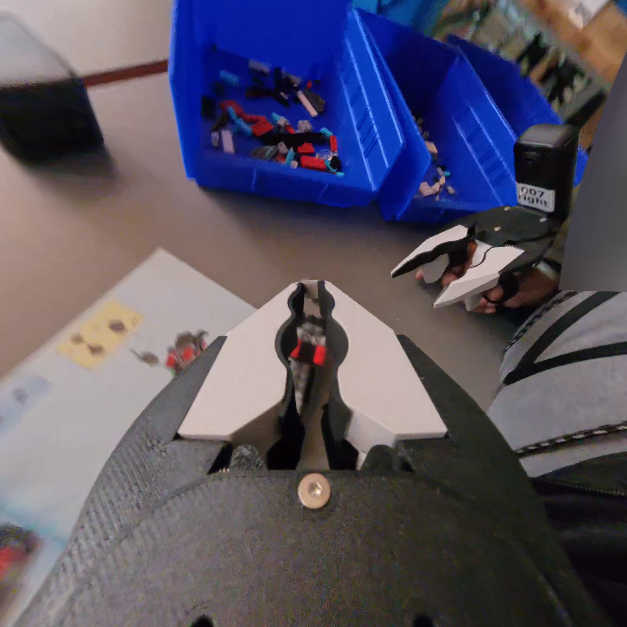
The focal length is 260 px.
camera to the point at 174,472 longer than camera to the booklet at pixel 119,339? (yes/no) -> No
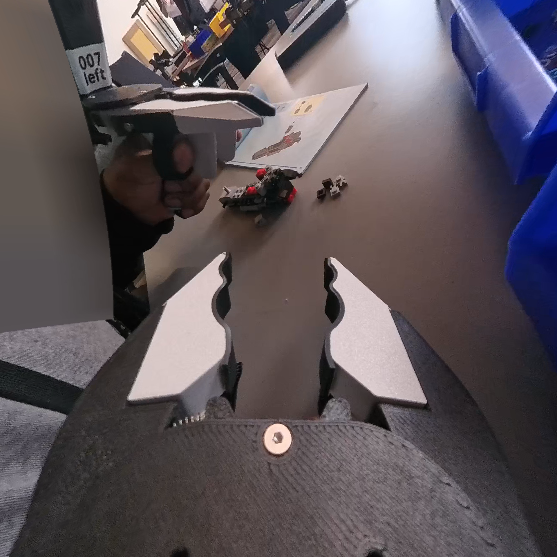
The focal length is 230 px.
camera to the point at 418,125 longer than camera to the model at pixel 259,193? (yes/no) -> No
